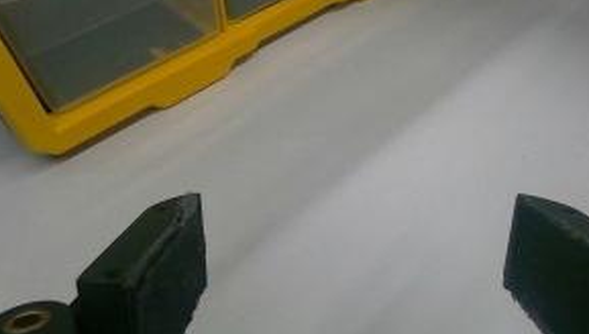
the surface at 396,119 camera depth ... 27.8 cm
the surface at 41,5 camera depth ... 21.5 cm
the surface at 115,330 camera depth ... 6.8 cm
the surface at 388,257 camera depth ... 21.5 cm
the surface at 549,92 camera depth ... 29.2 cm
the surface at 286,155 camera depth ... 26.0 cm
